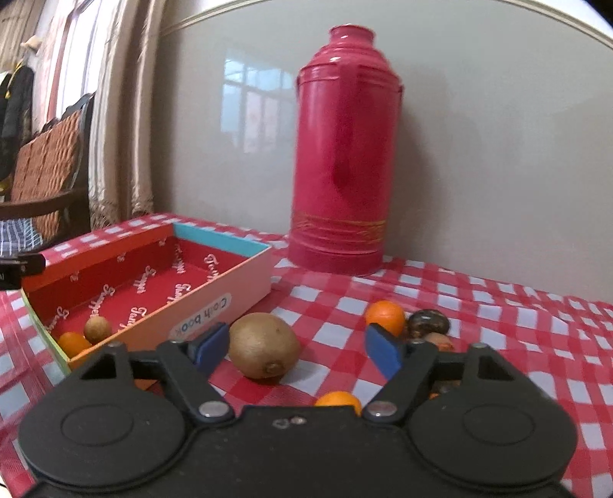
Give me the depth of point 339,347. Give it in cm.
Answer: 25.3 centimetres
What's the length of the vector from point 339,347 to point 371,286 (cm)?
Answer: 12.3 centimetres
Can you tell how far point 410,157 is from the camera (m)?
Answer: 0.443 metres
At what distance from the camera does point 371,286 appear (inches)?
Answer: 13.9 inches
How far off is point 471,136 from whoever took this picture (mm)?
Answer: 383 millimetres
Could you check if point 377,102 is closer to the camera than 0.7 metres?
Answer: yes
